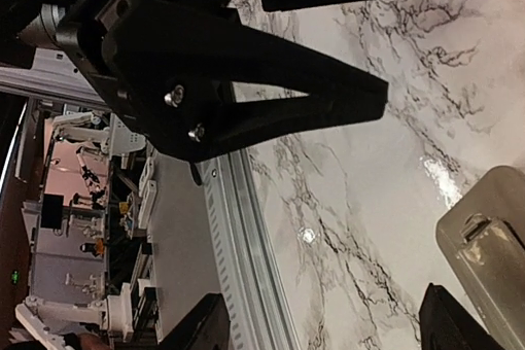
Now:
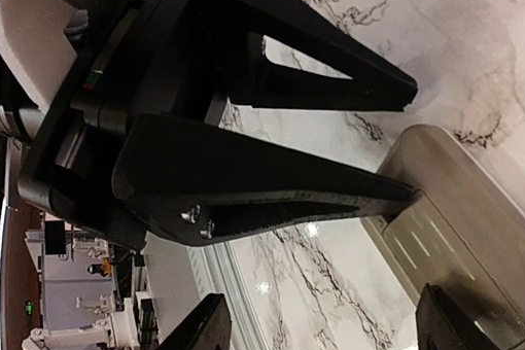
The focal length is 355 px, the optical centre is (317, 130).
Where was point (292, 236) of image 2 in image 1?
[349, 248]
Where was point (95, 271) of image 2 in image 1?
[87, 250]
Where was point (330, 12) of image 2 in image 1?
[414, 46]
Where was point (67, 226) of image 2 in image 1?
[66, 201]
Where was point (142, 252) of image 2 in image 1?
[150, 239]
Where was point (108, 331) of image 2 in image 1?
[102, 313]
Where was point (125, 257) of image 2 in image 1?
[121, 239]
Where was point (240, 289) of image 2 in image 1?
[276, 292]
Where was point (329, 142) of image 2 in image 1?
[403, 167]
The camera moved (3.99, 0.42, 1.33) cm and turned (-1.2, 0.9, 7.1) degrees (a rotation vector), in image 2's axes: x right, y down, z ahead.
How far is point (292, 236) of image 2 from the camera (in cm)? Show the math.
Match in image 1: (349, 248)
Lens distortion: small
Corrected for the turn = (349, 248) rotated by (1.2, -0.9, -7.1) degrees = (357, 235)
Shift in x = 357 − 292 = 65 px
Pixels from centre = 357 − 317 = 40 px
Depth = (focal length × move right − pixels from centre × move ahead) ÷ shift = (355 × 3.99 − 40 × 1.33) ÷ 65 = (1416.45 − 53.2) ÷ 65 = 1363.25 ÷ 65 = 21.0 cm
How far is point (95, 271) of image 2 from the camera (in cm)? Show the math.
Match in image 1: (87, 250)
Lens distortion: too large to triangulate
Depth ≈ 283.9 cm
